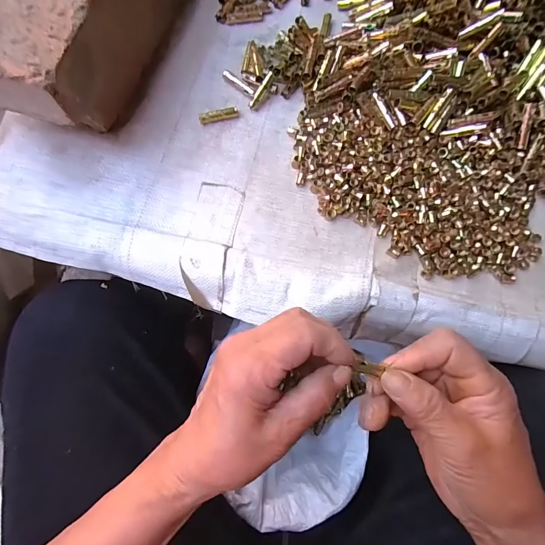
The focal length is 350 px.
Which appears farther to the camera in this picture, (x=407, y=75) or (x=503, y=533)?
(x=407, y=75)

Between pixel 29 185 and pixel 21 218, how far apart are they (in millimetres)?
33

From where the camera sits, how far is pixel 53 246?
324 mm

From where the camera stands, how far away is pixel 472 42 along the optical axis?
1.171 ft

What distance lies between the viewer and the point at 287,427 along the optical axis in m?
0.196

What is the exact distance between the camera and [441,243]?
31.6cm

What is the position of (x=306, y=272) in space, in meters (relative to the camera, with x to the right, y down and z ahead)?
(0.031, 0.000, 0.310)

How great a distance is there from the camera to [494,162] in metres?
0.332

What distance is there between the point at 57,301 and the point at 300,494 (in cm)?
34.6

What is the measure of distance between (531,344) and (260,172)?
0.290 m

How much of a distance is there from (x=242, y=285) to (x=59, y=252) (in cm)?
17.9

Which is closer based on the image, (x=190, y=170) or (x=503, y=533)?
(x=503, y=533)

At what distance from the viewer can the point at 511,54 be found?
346mm

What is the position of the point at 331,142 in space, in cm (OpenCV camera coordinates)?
(5.8, -12.9, 34.2)

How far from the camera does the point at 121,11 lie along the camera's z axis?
0.299 metres

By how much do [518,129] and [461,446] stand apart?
29.8 cm

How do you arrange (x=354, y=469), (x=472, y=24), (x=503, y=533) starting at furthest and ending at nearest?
(x=354, y=469), (x=472, y=24), (x=503, y=533)

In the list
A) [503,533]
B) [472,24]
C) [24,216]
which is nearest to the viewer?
[503,533]

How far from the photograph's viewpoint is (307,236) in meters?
0.324

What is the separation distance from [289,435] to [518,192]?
0.313 metres

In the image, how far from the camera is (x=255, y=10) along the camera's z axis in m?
0.386

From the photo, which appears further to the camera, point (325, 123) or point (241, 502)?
point (241, 502)

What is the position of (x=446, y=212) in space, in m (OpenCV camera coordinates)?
(0.161, -0.055, 0.320)
